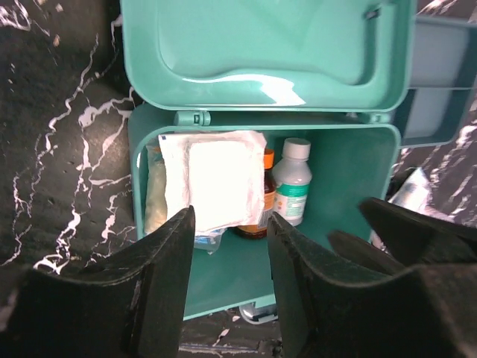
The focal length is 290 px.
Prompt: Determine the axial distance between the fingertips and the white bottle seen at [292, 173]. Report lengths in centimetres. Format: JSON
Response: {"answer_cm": 13.6}

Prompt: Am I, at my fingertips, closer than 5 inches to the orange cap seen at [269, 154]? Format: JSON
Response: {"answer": false}

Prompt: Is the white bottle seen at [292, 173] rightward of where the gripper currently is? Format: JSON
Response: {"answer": true}

